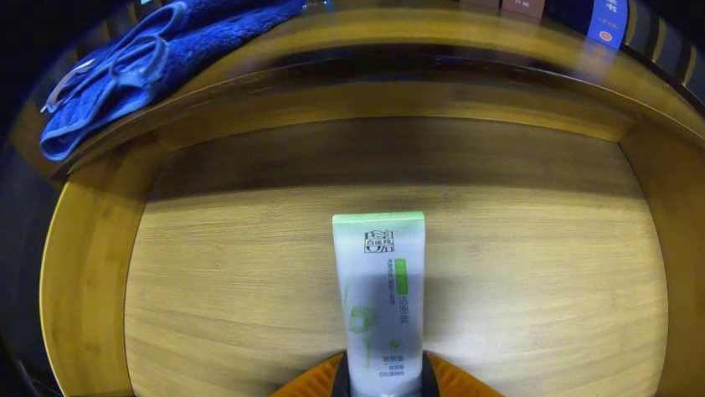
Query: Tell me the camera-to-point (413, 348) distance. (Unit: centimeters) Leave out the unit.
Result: 9.9
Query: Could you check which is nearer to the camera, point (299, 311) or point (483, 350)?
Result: point (483, 350)
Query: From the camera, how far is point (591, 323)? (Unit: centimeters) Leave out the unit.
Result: 10.4
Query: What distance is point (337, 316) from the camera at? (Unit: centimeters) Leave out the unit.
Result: 14.0
